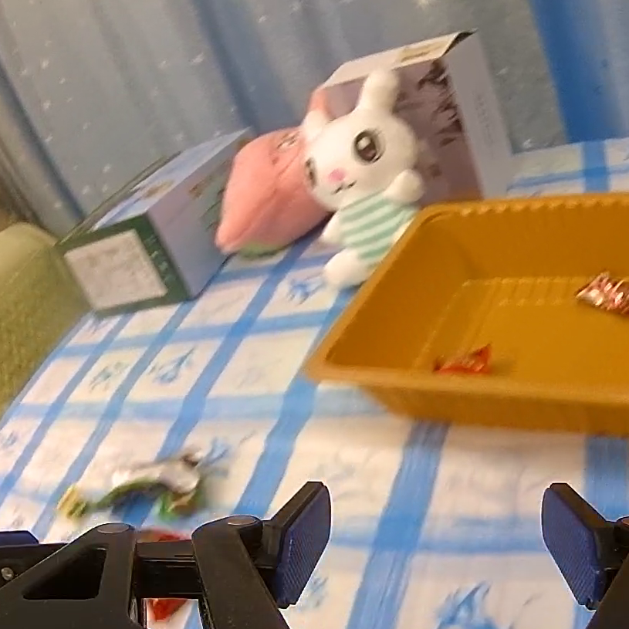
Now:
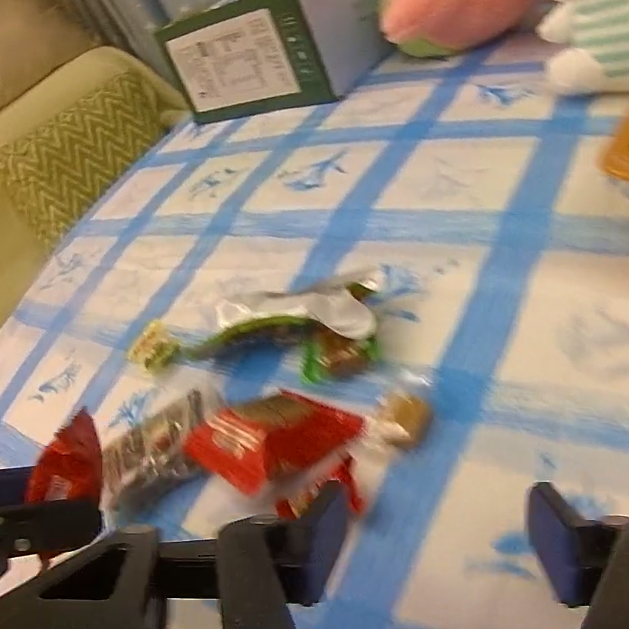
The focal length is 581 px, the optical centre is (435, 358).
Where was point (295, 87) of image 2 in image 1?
[163, 290]
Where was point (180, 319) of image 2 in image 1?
[88, 482]
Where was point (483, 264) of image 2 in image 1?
[270, 432]
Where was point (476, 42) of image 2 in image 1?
[295, 237]
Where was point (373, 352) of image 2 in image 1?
[199, 500]
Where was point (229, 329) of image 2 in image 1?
[118, 488]
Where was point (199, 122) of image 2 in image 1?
[98, 317]
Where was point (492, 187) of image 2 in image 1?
[282, 373]
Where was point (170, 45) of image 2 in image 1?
[68, 256]
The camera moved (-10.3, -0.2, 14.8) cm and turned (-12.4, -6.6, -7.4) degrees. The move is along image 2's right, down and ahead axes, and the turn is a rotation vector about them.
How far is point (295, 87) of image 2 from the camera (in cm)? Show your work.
Match in image 1: (163, 290)
Lens distortion: too large to triangulate
Estimated depth ≈ 50.5 cm
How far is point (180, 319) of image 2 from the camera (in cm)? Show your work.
Match in image 1: (88, 482)
Lens distortion: too large to triangulate
Estimated depth ≈ 35.4 cm
